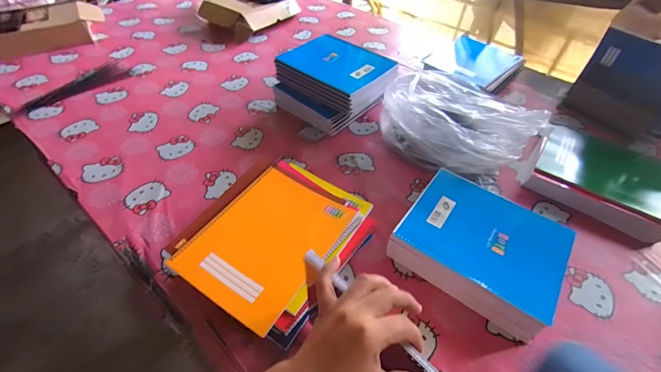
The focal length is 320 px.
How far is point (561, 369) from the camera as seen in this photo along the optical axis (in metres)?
0.195

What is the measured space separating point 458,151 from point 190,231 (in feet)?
1.773

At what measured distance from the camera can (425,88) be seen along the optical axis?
28.98 inches

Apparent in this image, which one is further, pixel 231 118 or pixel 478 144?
pixel 231 118

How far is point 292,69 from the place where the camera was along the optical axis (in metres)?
0.805

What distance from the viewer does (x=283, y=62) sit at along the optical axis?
0.811 meters

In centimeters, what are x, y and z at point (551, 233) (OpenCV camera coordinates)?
(37.3, 8.1, 53.9)

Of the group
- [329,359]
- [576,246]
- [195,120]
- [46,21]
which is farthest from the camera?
[46,21]

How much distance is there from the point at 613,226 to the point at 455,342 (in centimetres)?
45.9

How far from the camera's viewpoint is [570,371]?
0.626ft

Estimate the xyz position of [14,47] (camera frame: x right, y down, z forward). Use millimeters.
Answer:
(-966, -423, 977)

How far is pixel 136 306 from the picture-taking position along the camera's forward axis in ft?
4.327

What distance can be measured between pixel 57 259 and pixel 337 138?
4.942 ft

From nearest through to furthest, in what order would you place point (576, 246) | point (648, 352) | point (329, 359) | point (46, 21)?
point (329, 359)
point (648, 352)
point (576, 246)
point (46, 21)

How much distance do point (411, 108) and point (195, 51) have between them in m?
0.798

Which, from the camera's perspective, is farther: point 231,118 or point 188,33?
point 188,33

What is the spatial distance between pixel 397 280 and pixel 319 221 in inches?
6.53

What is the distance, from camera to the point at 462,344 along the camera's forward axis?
0.474m

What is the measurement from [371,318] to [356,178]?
0.465 m

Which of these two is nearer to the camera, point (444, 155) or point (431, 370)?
point (431, 370)

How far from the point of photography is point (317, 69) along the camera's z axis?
793 millimetres

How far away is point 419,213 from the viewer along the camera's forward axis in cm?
57.0

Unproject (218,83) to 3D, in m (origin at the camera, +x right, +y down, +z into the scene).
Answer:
(-0.333, -0.306, 0.950)
